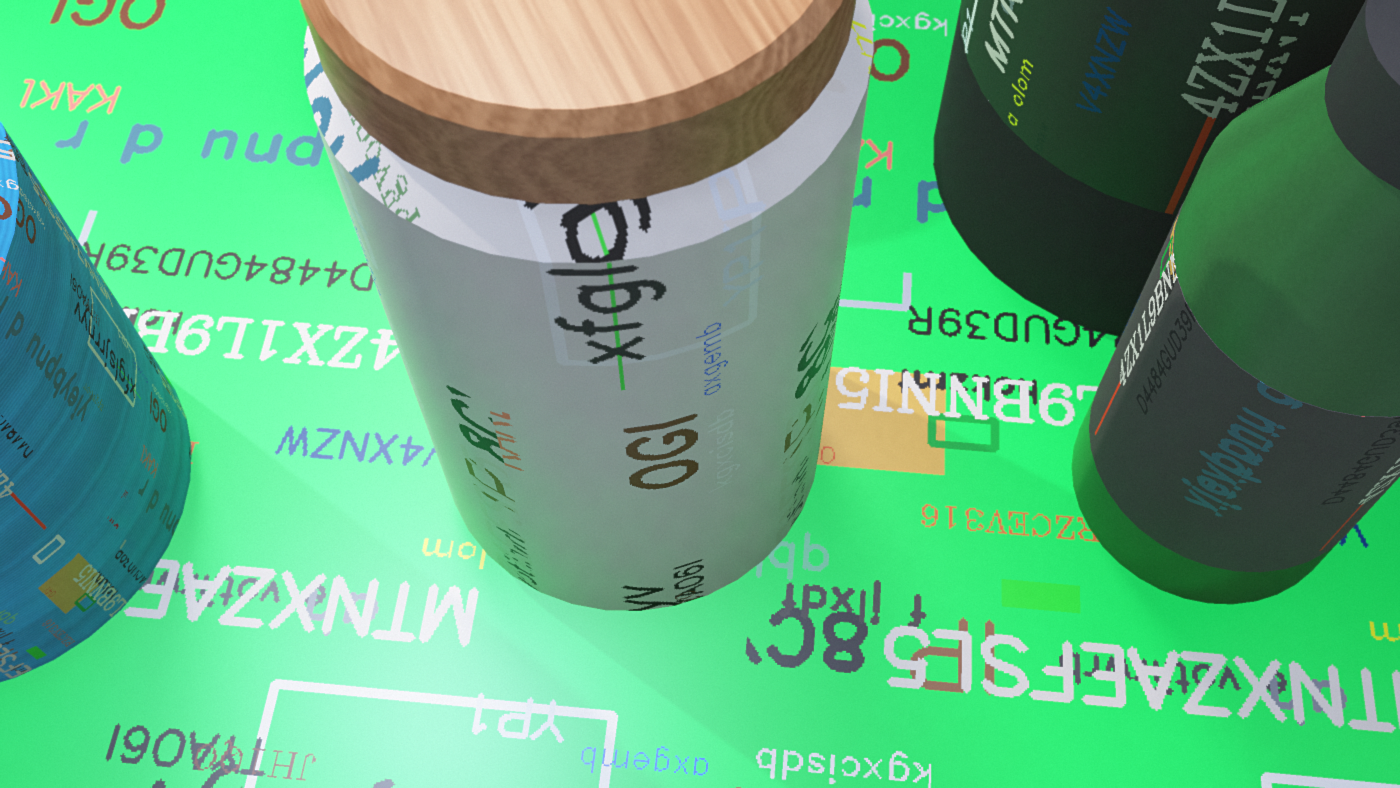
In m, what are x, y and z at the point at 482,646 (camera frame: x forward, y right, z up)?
(0.255, -0.038, -0.044)

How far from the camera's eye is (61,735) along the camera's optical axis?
24.8cm

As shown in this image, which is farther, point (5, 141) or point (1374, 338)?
point (5, 141)

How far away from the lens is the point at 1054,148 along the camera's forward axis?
253 millimetres

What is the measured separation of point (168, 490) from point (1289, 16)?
0.645 ft

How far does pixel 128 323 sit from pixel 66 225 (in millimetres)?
26

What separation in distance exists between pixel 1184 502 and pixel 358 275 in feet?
0.538

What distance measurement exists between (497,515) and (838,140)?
94 millimetres

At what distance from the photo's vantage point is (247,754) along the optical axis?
0.246 m

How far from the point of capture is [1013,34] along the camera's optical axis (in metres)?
0.246

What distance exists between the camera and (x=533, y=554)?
0.239m

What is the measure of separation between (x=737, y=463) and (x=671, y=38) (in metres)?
0.080

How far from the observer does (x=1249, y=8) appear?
20.9cm

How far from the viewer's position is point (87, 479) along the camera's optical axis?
0.228 m

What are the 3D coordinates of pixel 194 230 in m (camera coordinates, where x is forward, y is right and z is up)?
(0.300, -0.104, 0.034)

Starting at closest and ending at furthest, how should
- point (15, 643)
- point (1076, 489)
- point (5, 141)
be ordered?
point (5, 141)
point (15, 643)
point (1076, 489)

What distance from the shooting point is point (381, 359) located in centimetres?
28.5

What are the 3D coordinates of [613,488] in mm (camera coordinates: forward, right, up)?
(210, -12, -14)

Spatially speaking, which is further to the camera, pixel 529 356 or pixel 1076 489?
pixel 1076 489

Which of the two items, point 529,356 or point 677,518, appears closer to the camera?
point 529,356

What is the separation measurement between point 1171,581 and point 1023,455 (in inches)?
1.39

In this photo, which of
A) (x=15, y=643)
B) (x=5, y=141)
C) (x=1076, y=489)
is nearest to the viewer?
(x=5, y=141)

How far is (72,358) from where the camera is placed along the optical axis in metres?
0.217
